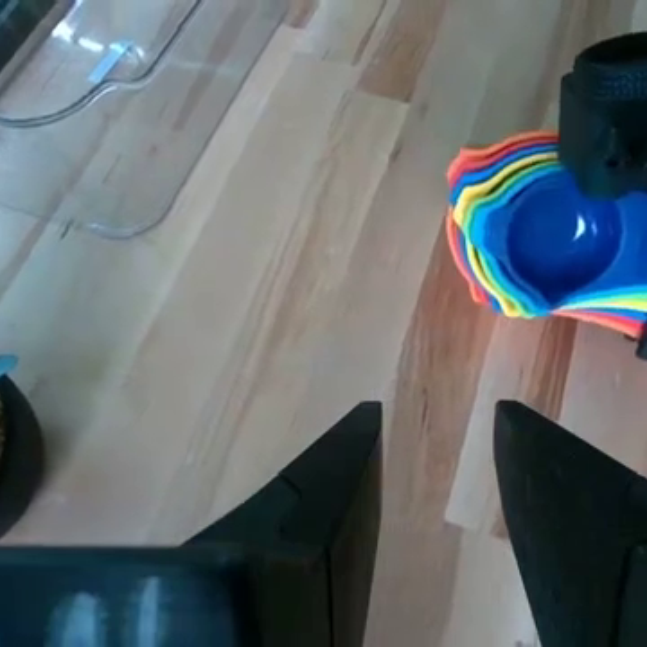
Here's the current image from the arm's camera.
Prompt: If the end effector travels 200 mm straight along where it's pointed, does it stop short of the blue cup? Yes or no?
Response: no

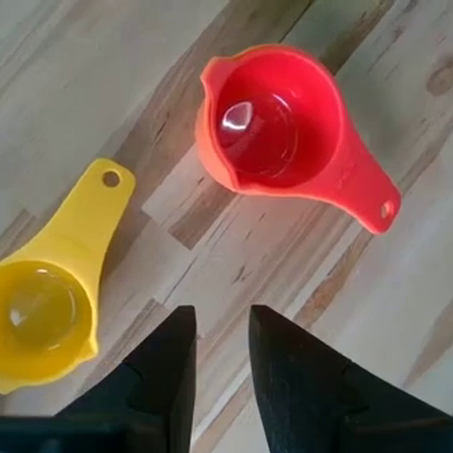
Prompt: If the end effector travels 100 mm straight along where it's pointed, does it stop short of the yellow cup at (x=33, y=312)? Yes or no?
Response: yes

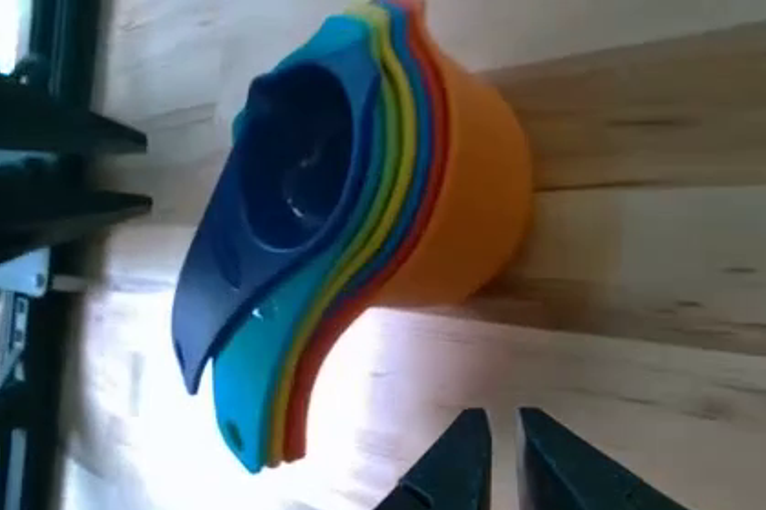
Prompt: If the end effector travels 180 mm straight along where it's pointed, does it stop short of the blue cup at (x=293, y=174)? Yes or no?
Response: no

